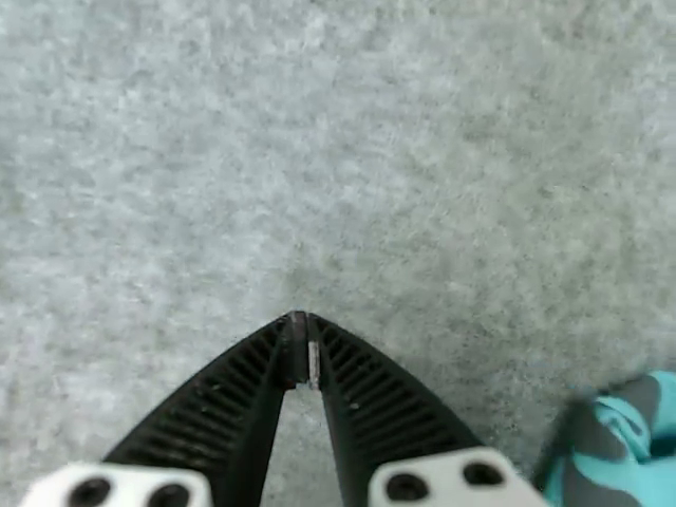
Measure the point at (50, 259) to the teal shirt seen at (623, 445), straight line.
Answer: Straight line: 14.7 centimeters.
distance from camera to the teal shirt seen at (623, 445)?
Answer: Maybe 12.2 centimeters.
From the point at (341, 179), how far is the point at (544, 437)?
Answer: Around 9.0 centimeters, point to point.
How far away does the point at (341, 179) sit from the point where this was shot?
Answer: It's roughly 11.4 centimeters from the lens.
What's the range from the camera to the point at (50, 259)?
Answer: I'd say 11.0 centimeters.
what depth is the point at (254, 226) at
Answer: 11.4 centimeters, roughly.
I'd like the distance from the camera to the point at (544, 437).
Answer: Approximately 13.2 centimeters.
